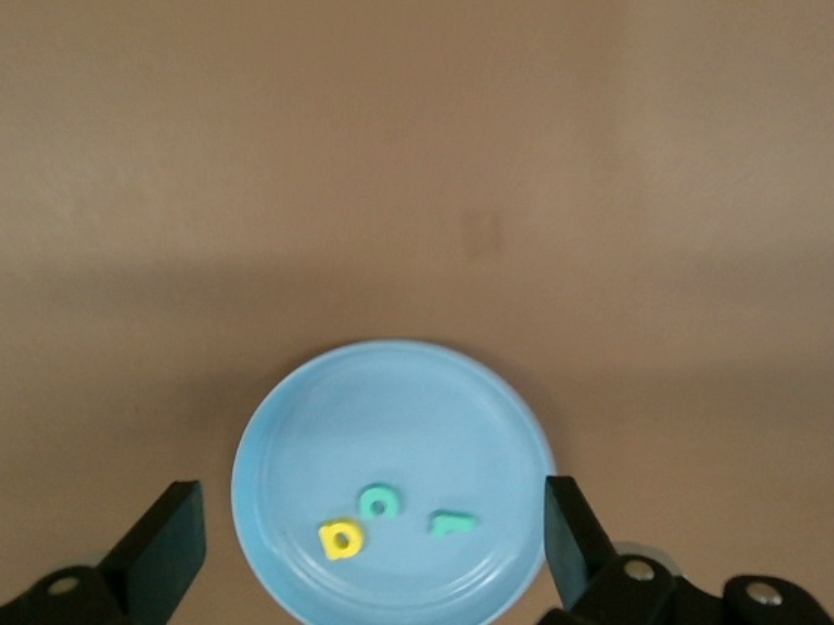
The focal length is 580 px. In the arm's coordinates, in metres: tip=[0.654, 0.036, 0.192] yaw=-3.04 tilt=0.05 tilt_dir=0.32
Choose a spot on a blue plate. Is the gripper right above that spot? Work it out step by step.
Blue plate: pixel (407, 420)
Going straight down, the gripper lands at: (412, 349)
Offset right in the image ≈ -0.005 m
Offset up in the image ≈ -0.050 m
Image right, in the arm's axes = (cos(yaw), sin(yaw)) = (cos(-3.04), sin(-3.04)) = (-0.995, -0.101)
Image up, in the arm's axes = (-sin(yaw), cos(yaw)) = (0.101, -0.995)
Move = offset right * image right + offset up * image up = -0.005 * (-0.995, -0.101) + (-0.050) * (0.101, -0.995) = (0.000, 0.050) m
Target = tip + move = (0.654, 0.036) + (0.000, 0.050) = (0.654, 0.086) m
Length of the move = sqrt(0.000^2 + 0.050^2) = 0.050 m
Lined up (within 0.02 m)? 0.050 >= 0.02, so no
